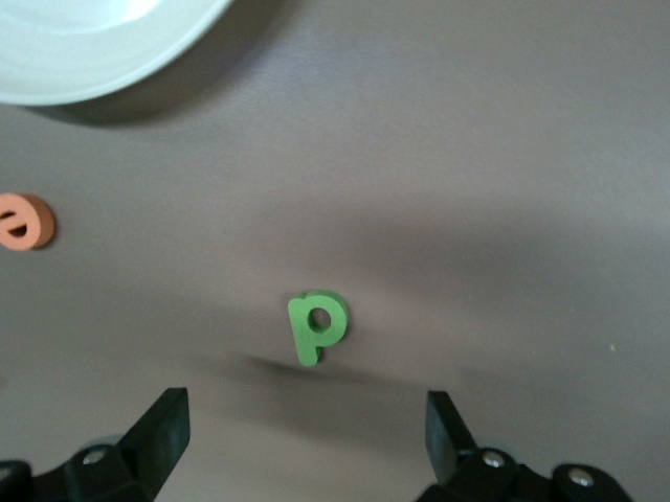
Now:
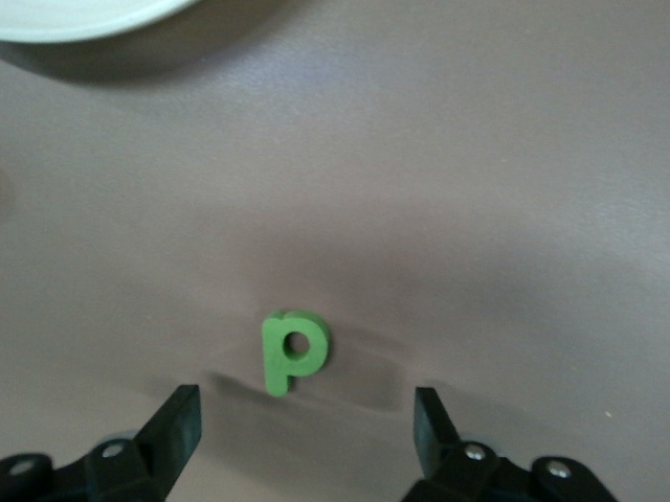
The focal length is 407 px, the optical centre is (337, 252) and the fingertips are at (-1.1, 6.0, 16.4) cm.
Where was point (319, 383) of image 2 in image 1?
[344, 350]
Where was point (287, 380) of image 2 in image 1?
[316, 351]
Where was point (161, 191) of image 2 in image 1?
[188, 205]
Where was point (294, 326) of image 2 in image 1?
[315, 303]
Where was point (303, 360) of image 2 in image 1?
[327, 332]
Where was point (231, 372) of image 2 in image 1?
[267, 349]
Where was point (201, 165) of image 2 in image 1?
[217, 178]
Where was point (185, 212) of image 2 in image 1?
[210, 219]
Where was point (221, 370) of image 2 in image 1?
[258, 349]
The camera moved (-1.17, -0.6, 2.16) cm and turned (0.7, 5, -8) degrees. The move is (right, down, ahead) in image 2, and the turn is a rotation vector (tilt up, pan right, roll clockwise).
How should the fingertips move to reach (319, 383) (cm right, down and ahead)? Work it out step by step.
Same point in image 1: (344, 350)
Lens distortion: small
Corrected for the turn = (344, 350) rotated by (-0.7, -5, 8) degrees = (294, 353)
Parallax in y = 353 - 383 = -30 px
Pixels from centre = 353 - 252 = 101 px
Depth = (focal length × move down - pixels from centre × move ahead) / parallax = (407 × (-0.6) - 101 × 2.16) / (-30) = (-244.2 - 218.16) / (-30) = -462.36 / (-30) = 15.4 cm
Right of the camera = (x - centre x) × depth / focal length = (319 - 337) × 15.4 / 407 = -0.7 cm
Down from the camera = (y - centre y) × depth / focal length = (383 - 252) × 15.4 / 407 = 5.0 cm
Offset = (right, down, depth) - fingertips = (-0.7, 5.0, 15.4) - (-1.1, 6.0, 16.4) = (0.4, -1.0, -1.0) cm
Between the fingers? maybe
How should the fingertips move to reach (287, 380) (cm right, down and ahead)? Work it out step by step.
Same point in image 1: (316, 351)
Lens distortion: small
Corrected for the turn = (316, 351) rotated by (-0.7, -5, 8) degrees = (266, 351)
Parallax in y = 351 - 380 = -29 px
Pixels from centre = 351 - 252 = 99 px
Depth = (focal length × move down - pixels from centre × move ahead) / parallax = (407 × (-0.6) - 99 × 2.16) / (-29) = (-244.2 - 213.84) / (-29) = -458.04 / (-29) = 15.8 cm
Right of the camera = (x - centre x) × depth / focal length = (287 - 337) × 15.8 / 407 = -1.9 cm
Down from the camera = (y - centre y) × depth / focal length = (380 - 252) × 15.8 / 407 = 5.0 cm
Offset = (right, down, depth) - fingertips = (-1.9, 5.0, 15.8) - (-1.1, 6.0, 16.4) = (-0.8, -1.0, -0.6) cm
Between the fingers? maybe
